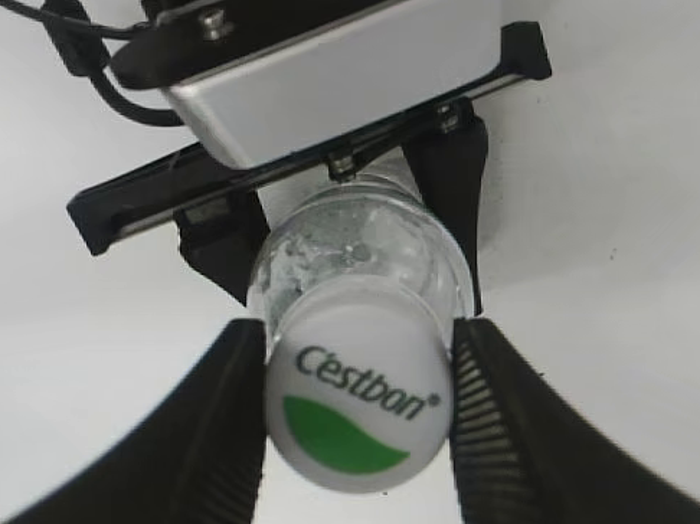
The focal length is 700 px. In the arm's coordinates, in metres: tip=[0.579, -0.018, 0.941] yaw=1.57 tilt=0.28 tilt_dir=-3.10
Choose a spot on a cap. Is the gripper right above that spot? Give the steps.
Cap: at (353, 402)
Where the gripper would land: (361, 372)
Gap right in the image ≈ -0.001 m
Gap up in the image ≈ 0.001 m
Image right, in the arm's axes = (cos(yaw), sin(yaw)) = (cos(1.57), sin(1.57)) = (0.001, 1.000)
Image up, in the arm's axes = (-sin(yaw), cos(yaw)) = (-1.000, 0.001)
Move = gap right * image right + gap up * image up = -0.001 * (0.001, 1.000) + 0.001 * (-1.000, 0.001) = (-0.001, -0.001) m
New position = tip + move = (0.579, -0.018) + (-0.001, -0.001) = (0.578, -0.019) m
Distance to move = sqrt((-0.001)^2 + (-0.001)^2) = 0.001 m
Lined up (within 0.02 m)? 0.001 < 0.02, so yes
